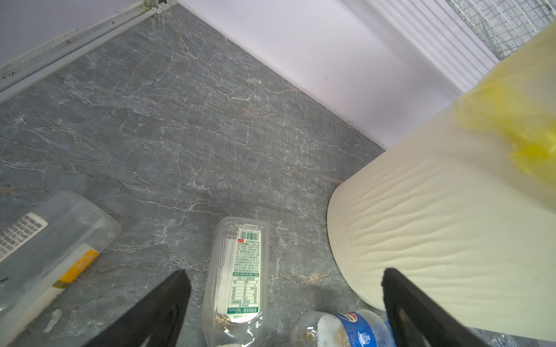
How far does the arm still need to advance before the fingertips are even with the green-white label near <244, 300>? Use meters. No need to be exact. The forward offset of the green-white label near <244, 300> from the gripper's fingertips along the gripper's axis is 0.05 m.
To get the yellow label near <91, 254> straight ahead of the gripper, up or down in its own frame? For pointing at the yellow label near <91, 254>, the required vertical shift in the gripper's frame is down.
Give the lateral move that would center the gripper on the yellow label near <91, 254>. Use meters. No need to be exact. The left-right offset of the yellow label near <91, 254> with respect to the end effector is 0.16 m left.
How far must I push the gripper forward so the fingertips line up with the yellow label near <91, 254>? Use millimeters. The forward distance from the fingertips along the gripper's pointing direction to the yellow label near <91, 254> is 61 mm.
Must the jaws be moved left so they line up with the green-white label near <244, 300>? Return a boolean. true
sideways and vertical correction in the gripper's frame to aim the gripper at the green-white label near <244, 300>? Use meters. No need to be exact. In the gripper frame, pointing the fingers straight at the green-white label near <244, 300> calls for a shift of 0.03 m left and 0.10 m down.
